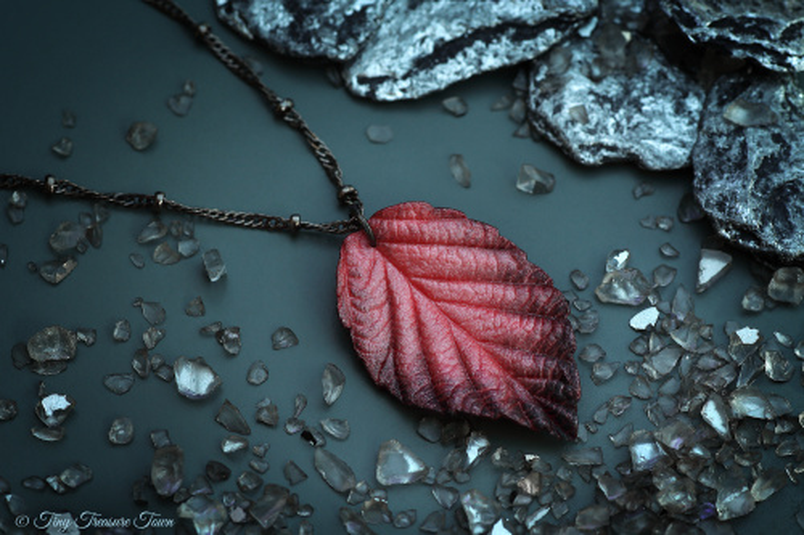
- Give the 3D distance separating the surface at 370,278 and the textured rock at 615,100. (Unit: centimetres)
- ~4.5 centimetres.
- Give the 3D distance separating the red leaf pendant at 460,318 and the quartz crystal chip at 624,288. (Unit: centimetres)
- ~2.4 centimetres.
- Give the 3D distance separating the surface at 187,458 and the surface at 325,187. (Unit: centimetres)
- ~4.4 centimetres.
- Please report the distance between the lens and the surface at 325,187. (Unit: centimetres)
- ~18.6 centimetres.
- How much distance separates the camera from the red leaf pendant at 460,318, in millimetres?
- ~174 millimetres.
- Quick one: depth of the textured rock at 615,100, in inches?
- ~7.3 inches.
